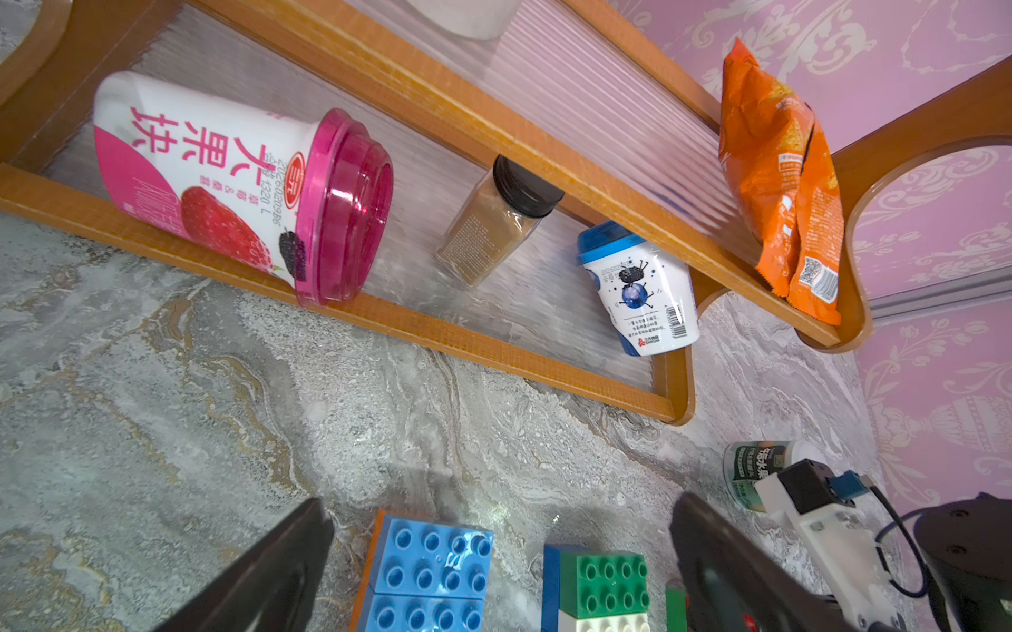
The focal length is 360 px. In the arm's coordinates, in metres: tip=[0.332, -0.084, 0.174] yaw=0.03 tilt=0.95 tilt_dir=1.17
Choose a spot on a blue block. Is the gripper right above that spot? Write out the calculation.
Blue block: at (434, 560)
Going straight down, the gripper lands at: (376, 480)
Offset right in the image ≈ 0.027 m
Offset up in the image ≈ -0.037 m
Image right, in the arm's axes = (cos(yaw), sin(yaw)) = (cos(0.03), sin(0.03)) = (1.000, 0.030)
Image up, in the arm's axes = (-sin(yaw), cos(yaw)) = (-0.030, 1.000)
Move = offset right * image right + offset up * image up = 0.027 * (1.000, 0.030) + (-0.037) * (-0.030, 1.000) = (0.028, -0.036) m
Target = tip + move = (0.332, -0.084) + (0.028, -0.036) = (0.360, -0.120) m
Distance to move = sqrt(0.028^2 + (-0.036)^2) = 0.046 m
Lined up (within 0.02 m)? 0.046 >= 0.02, so no
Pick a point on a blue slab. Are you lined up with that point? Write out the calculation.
Blue slab: at (553, 549)
Going straight down, the gripper lands at: (376, 480)
Offset right in the image ≈ 0.129 m
Offset up in the image ≈ -0.047 m
Image right, in the arm's axes = (cos(yaw), sin(yaw)) = (cos(0.03), sin(0.03)) = (1.000, 0.030)
Image up, in the arm's axes = (-sin(yaw), cos(yaw)) = (-0.030, 1.000)
Move = offset right * image right + offset up * image up = 0.129 * (1.000, 0.030) + (-0.047) * (-0.030, 1.000) = (0.130, -0.043) m
Target = tip + move = (0.332, -0.084) + (0.130, -0.043) = (0.462, -0.127) m
Distance to move = sqrt(0.130^2 + (-0.043)^2) = 0.137 m
Lined up (within 0.02 m)? 0.137 >= 0.02, so no
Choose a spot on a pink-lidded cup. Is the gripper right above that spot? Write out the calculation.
Pink-lidded cup: at (275, 189)
Going straight down, the gripper lands at: (376, 480)
Offset right in the image ≈ -0.075 m
Offset up in the image ≈ 0.118 m
Image right, in the arm's axes = (cos(yaw), sin(yaw)) = (cos(0.03), sin(0.03)) = (1.000, 0.030)
Image up, in the arm's axes = (-sin(yaw), cos(yaw)) = (-0.030, 1.000)
Move = offset right * image right + offset up * image up = -0.075 * (1.000, 0.030) + 0.118 * (-0.030, 1.000) = (-0.079, 0.116) m
Target = tip + move = (0.332, -0.084) + (-0.079, 0.116) = (0.253, 0.032) m
Distance to move = sqrt((-0.079)^2 + 0.116^2) = 0.140 m
Lined up (within 0.02 m)? 0.140 >= 0.02, so no
